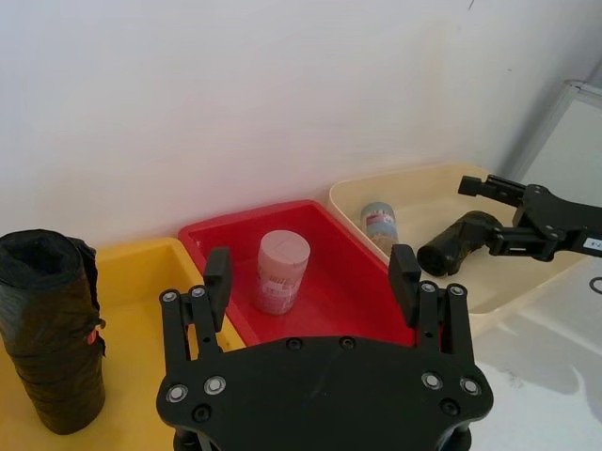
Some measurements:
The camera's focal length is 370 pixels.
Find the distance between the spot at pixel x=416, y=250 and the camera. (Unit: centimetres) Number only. 58.9
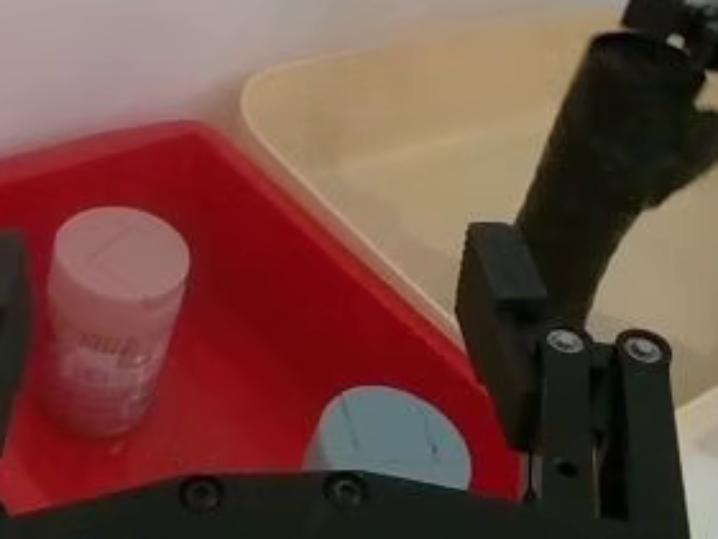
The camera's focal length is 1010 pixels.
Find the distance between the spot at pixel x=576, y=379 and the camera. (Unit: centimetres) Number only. 15.7
